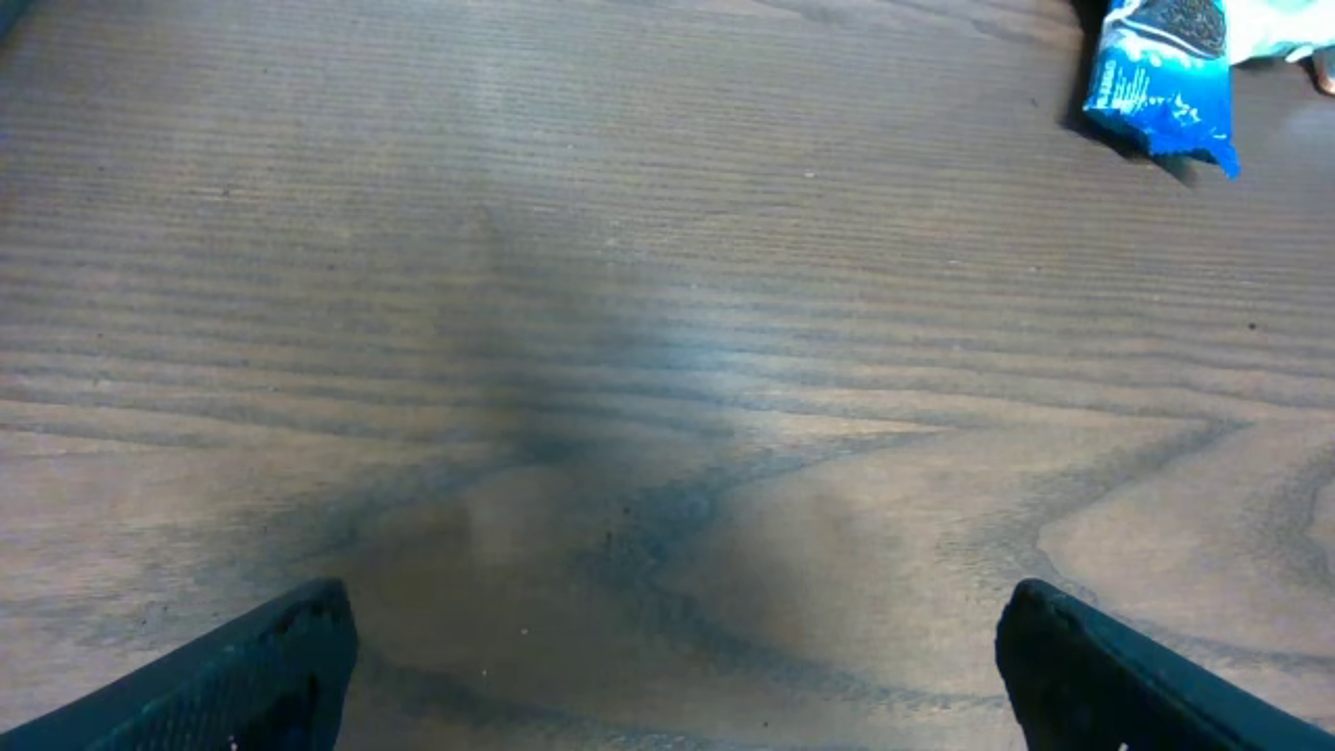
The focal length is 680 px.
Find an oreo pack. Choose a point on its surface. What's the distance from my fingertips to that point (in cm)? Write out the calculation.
Where the fingertips would meet: pixel (665, 617), depth: about 9.5 cm
Oreo pack: pixel (1160, 90), depth: about 26.2 cm
Forward = object depth - fingertip depth = 26.2 - 9.5 = 16.7 cm
Right of the fingertips: about 19.2 cm
Down from the fingertips: about -14.6 cm
Straight-line distance = sqrt(forward^2 + right^2 + down^2) = sqrt(16.7^2 + 19.2^2 + (-14.6)^2) = 29.3 cm
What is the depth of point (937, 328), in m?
0.223
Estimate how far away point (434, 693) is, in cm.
15.6
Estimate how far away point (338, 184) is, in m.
0.209
